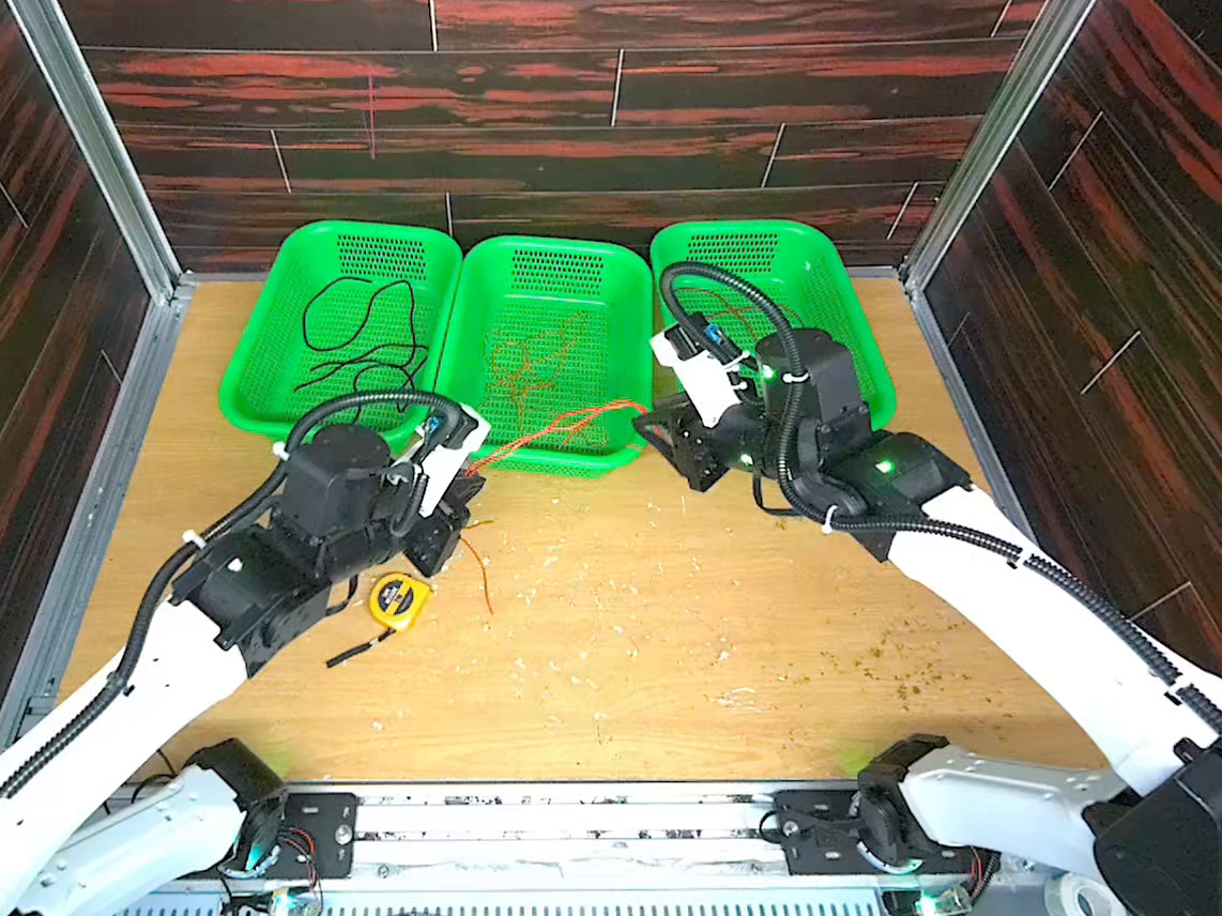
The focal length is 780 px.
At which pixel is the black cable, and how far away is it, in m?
(362, 359), 1.120 m
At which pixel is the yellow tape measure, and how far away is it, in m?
(398, 600), 0.885 m
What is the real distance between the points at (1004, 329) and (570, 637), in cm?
70.6
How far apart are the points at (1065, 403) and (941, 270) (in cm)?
33.6
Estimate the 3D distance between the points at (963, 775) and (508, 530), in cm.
51.1
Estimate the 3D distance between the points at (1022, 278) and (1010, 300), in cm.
3.3
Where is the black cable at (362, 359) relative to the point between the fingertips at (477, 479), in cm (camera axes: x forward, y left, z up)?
37.6, 17.8, 11.3
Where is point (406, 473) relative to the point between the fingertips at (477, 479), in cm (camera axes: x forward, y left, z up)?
-8.0, 5.8, 1.8
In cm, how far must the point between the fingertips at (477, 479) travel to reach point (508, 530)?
24.0
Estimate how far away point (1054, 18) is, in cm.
90.9
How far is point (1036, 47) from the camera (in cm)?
93.8
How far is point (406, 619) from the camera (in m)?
0.878
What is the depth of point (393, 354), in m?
1.120
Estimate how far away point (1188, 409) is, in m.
0.762
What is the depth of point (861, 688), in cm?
84.8
